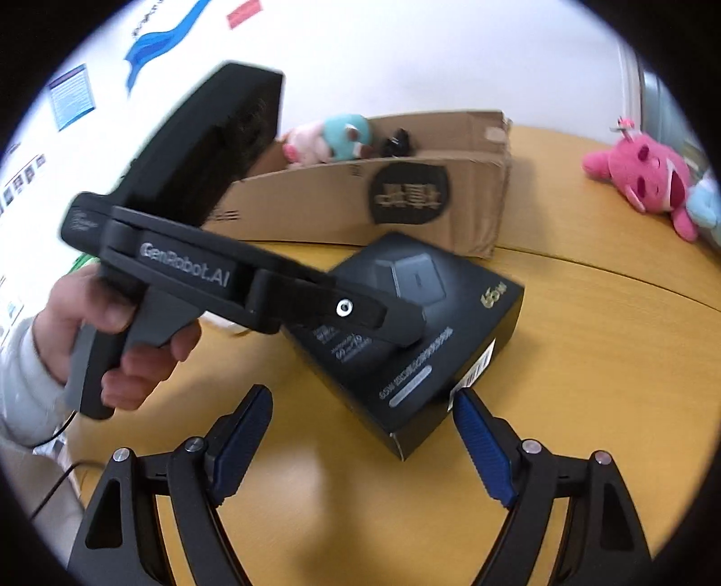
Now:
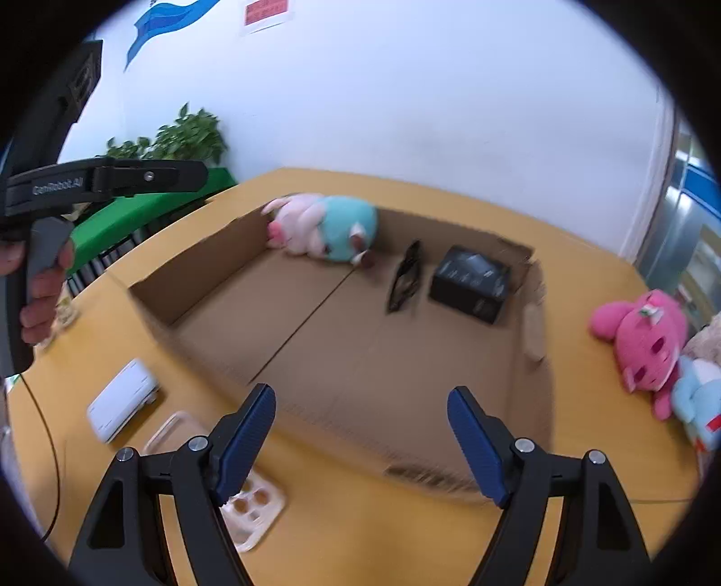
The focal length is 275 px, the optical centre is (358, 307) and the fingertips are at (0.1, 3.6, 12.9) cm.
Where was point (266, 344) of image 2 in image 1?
[287, 226]
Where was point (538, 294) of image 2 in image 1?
[505, 127]
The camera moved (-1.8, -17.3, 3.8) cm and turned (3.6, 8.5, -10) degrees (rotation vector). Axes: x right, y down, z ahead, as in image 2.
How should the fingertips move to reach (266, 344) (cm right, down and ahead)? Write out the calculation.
In image 1: (287, 226)
Lens distortion: too large to triangulate
Depth ≈ 29.8 cm
Right of the camera ≈ -10.4 cm
Down from the camera ≈ 4.2 cm
Offset = (right, down, depth) − fingertips = (-10.4, 4.2, 29.8) − (0.1, 3.6, 12.9) = (-10.5, 0.6, 16.9) cm
Between the fingers? no
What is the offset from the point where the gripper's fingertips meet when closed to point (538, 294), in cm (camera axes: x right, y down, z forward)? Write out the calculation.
In image 1: (505, 127)
Lens distortion: too large to triangulate
Depth ≈ 27.0 cm
Right of the camera ≈ 21.0 cm
Down from the camera ≈ -1.5 cm
Offset = (right, down, depth) − fingertips = (21.0, -1.5, 27.0) − (0.1, 3.6, 12.9) = (20.9, -5.1, 14.1) cm
Between the fingers? no
